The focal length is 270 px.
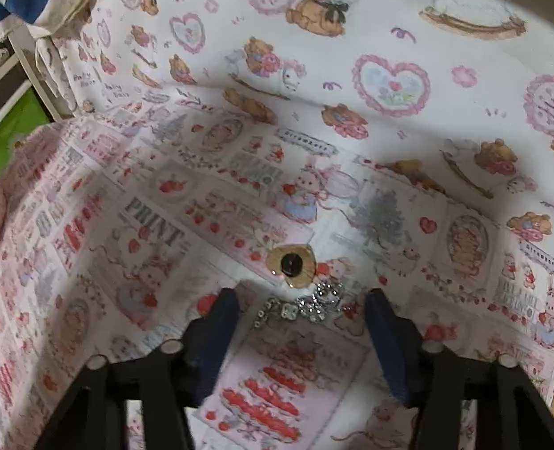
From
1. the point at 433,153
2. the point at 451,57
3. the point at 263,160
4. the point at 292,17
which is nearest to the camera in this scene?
the point at 451,57

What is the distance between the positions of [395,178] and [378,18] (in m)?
0.093

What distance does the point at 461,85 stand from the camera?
0.081 m

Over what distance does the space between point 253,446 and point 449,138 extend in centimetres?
17.1

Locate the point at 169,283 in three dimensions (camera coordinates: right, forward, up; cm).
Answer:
(-5.7, 13.4, -3.0)

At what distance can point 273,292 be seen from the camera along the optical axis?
0.128m

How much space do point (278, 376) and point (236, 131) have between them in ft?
0.512

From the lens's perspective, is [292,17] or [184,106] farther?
[184,106]

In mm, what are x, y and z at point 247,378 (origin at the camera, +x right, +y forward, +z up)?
(-15, 110, -70)

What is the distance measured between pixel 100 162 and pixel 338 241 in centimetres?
20.8

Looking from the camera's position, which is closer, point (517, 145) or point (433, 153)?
point (517, 145)

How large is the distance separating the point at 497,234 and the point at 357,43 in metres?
0.130

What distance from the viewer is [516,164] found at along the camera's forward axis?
88 millimetres

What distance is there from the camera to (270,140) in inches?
6.85

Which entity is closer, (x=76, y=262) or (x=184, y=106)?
(x=76, y=262)

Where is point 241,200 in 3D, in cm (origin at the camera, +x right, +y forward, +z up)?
(-2.0, 15.4, 1.4)

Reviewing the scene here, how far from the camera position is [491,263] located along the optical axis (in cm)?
11.6

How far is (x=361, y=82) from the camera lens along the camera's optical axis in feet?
0.365

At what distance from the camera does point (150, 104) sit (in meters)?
0.231

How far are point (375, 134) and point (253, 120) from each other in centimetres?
9.0

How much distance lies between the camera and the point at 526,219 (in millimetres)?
107

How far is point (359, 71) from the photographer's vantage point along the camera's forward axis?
10.7 centimetres

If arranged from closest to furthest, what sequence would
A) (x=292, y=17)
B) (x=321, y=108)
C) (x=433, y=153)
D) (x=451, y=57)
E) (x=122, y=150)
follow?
(x=451, y=57) < (x=292, y=17) < (x=433, y=153) < (x=321, y=108) < (x=122, y=150)
